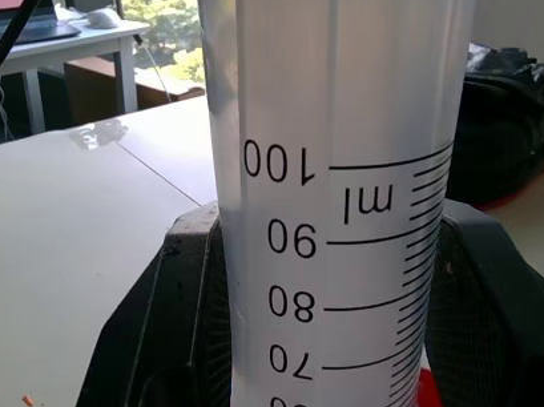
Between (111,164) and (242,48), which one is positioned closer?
(242,48)

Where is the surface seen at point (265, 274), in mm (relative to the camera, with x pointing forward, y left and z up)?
(74, 1, -10)

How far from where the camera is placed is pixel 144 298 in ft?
0.222

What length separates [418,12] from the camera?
61mm

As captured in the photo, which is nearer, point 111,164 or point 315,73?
point 315,73

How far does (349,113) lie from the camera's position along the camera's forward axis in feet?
0.203

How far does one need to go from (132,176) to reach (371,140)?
1.417 ft

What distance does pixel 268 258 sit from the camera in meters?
0.072

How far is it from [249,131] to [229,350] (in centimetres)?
3.4

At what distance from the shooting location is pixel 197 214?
0.087 metres

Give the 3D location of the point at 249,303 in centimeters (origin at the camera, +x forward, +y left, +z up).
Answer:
(7.8, 0.3, -1.5)

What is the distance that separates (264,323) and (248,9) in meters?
0.044

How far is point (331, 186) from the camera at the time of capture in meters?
0.065

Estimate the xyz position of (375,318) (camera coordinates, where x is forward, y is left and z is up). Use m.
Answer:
(0.074, -0.014, -0.016)

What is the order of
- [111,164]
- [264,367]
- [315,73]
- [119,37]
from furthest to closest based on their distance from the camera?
[119,37]
[111,164]
[264,367]
[315,73]

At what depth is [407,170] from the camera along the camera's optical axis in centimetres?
6.6

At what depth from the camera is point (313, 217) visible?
2.63 inches

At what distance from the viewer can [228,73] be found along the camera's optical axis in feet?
0.215

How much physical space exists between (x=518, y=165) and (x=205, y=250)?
0.365 metres

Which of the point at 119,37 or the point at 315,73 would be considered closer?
the point at 315,73

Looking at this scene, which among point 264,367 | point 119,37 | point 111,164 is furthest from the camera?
point 119,37

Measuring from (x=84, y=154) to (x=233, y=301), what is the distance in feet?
1.553
